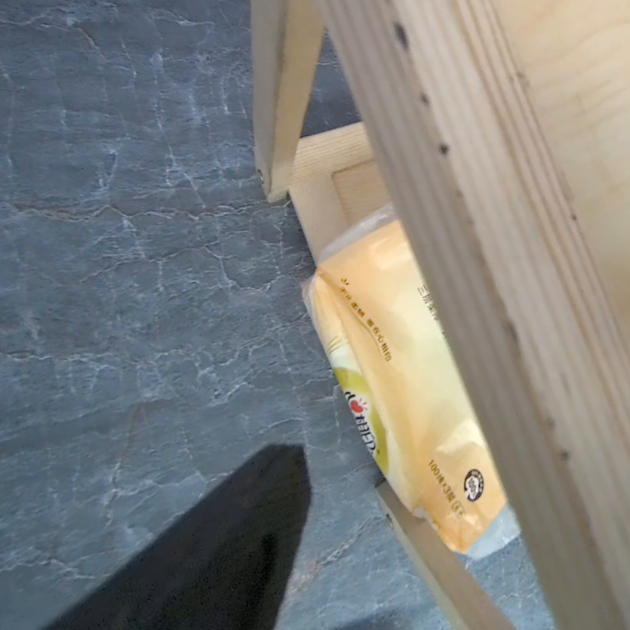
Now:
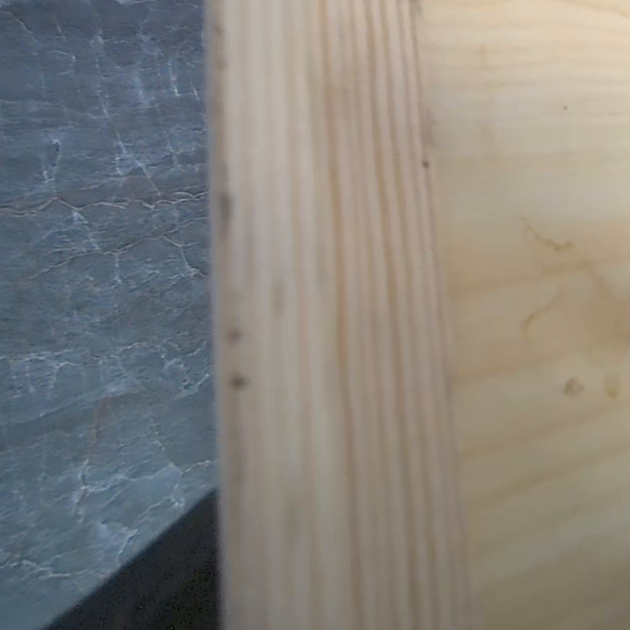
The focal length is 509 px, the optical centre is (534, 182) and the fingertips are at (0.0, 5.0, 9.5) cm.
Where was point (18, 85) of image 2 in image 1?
[83, 97]
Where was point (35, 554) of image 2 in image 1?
[63, 554]
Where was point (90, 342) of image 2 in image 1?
[130, 347]
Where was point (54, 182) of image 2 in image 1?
[108, 190]
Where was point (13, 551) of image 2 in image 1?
[43, 549]
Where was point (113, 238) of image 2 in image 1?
[158, 247]
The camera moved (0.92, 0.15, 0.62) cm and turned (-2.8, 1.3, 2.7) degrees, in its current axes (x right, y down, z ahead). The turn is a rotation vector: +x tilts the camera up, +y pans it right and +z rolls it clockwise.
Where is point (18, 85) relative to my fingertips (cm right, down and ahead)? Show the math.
In image 1: (83, 97)
Lens distortion: small
Corrected for the turn = (83, 97) rotated by (2.8, -1.3, -2.7) degrees = (54, 91)
Shift in x = 54 - 18 = 36 px
Pixels from centre = 54 - 534 = -480 px
Depth = (focal length · move right - pixels from centre · move ahead) / shift = (509 · 0.92 - (-480) · 0.62) / 36 = (468.28 - (-297.6)) / 36 = 765.88 / 36 = 21.3 cm
Right of the camera ≈ -21.7 cm
Down from the camera ≈ -3.8 cm
Offset = (right, down, depth) - fingertips = (-21.7, -3.8, 21.3) - (0.0, 5.0, 9.5) = (-21.7, -8.8, 11.8) cm
Between the fingers? no
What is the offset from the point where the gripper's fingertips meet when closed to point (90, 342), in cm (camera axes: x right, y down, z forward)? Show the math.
In image 1: (130, 347)
Lens distortion: small
Corrected for the turn = (130, 347) rotated by (2.8, -1.3, -2.7) degrees = (125, 342)
Shift in x = 125 - 90 = 35 px
Pixels from centre = 125 - 534 = -409 px
Depth = (focal length · move right - pixels from centre · move ahead) / shift = (509 · 0.92 - (-409) · 0.62) / 35 = (468.28 - (-253.58)) / 35 = 721.86 / 35 = 20.6 cm
Right of the camera ≈ -18.0 cm
Down from the camera ≈ 6.1 cm
Offset = (right, down, depth) - fingertips = (-18.0, 6.1, 20.6) - (0.0, 5.0, 9.5) = (-18.0, 1.1, 11.1) cm
Between the fingers? no
